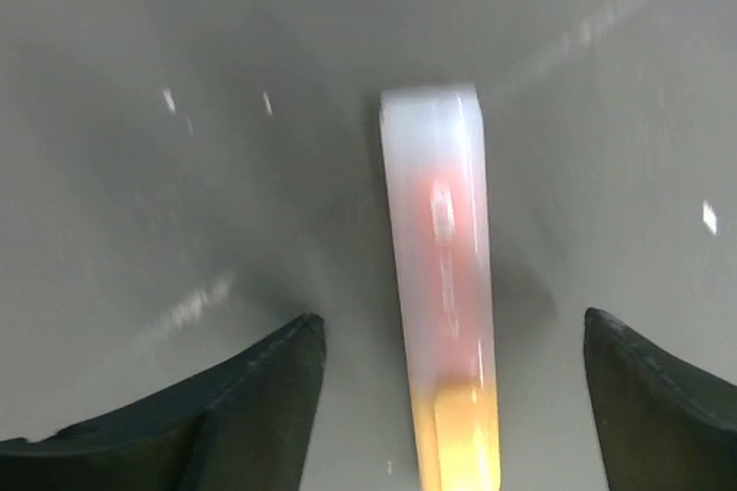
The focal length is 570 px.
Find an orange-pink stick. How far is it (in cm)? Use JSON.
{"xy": [443, 295], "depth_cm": 14.1}
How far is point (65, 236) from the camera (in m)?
0.13
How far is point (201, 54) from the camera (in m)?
0.12
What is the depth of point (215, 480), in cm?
8.2
